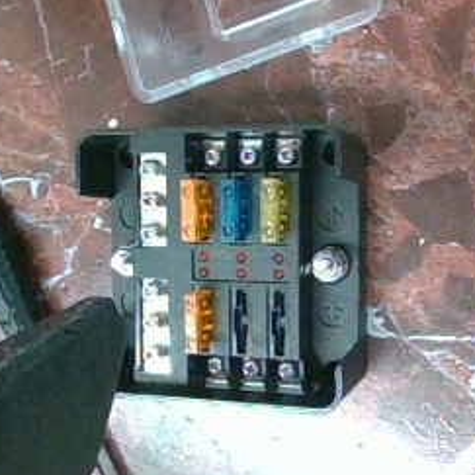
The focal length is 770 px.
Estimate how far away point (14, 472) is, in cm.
9.9
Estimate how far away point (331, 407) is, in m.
0.22
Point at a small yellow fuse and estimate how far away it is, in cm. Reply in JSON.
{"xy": [196, 190], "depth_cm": 23.3}
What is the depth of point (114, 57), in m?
0.27
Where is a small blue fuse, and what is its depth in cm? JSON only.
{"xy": [235, 186], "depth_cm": 22.9}
